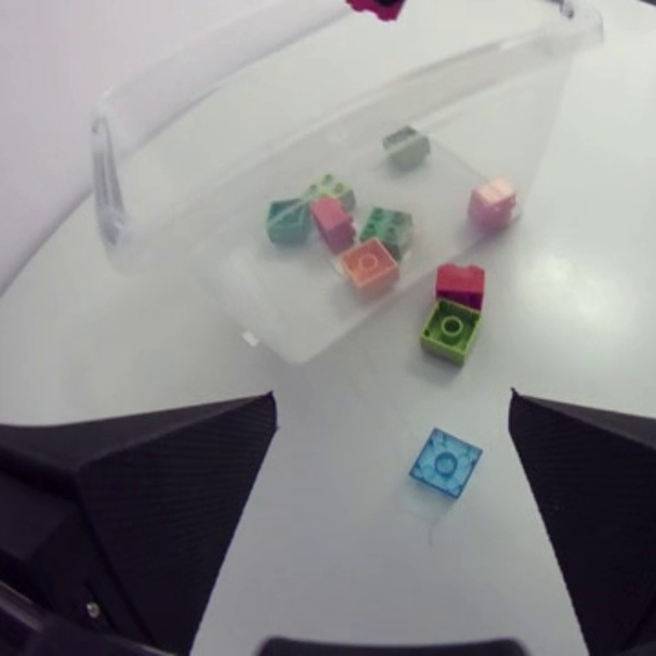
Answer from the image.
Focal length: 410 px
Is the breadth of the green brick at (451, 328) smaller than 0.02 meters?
No.
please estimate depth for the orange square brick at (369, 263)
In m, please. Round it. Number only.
0.24
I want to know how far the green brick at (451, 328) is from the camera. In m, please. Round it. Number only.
0.27
